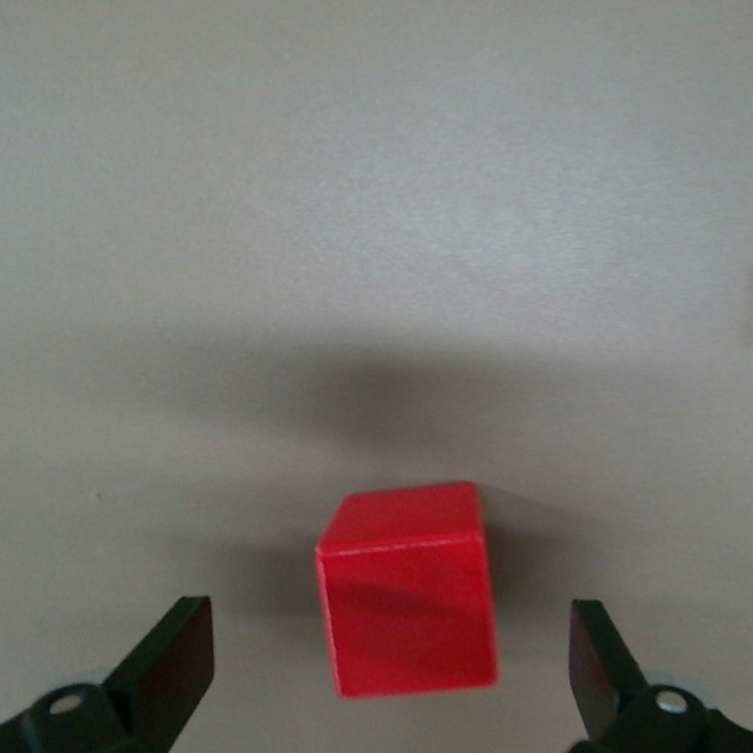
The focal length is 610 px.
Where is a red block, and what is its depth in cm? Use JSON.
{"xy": [400, 556], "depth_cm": 16.8}
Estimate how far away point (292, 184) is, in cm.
19.6
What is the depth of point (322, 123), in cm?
19.3
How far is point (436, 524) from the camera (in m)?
0.177
